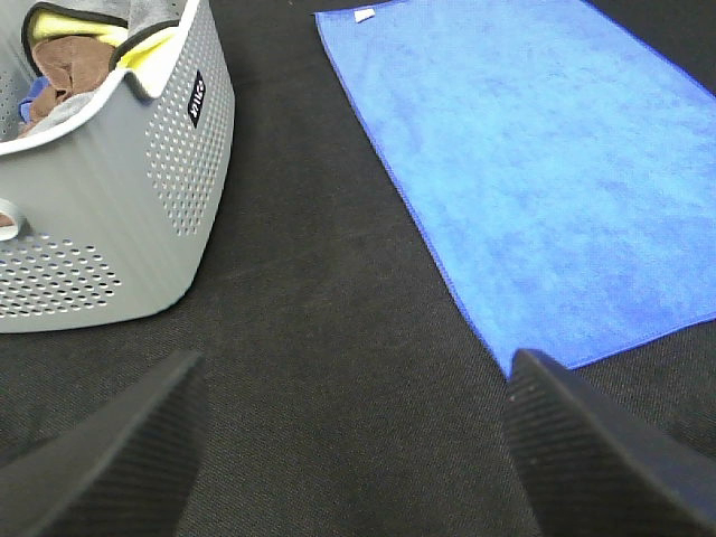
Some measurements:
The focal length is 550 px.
How far apart, point to point, are the surface at (460,342) and the surface at (674,101)?
~35 centimetres
How far away does the surface at (646,317) sit from the point where this was shot?
~40 centimetres
What's the camera depth reading for the surface at (460,342)?
~41 centimetres
Who is nearer to the camera, the surface at (620,314) or the surface at (402,497)?
The surface at (402,497)
What's the z-distance of the surface at (79,490) from the camera?
~7 centimetres
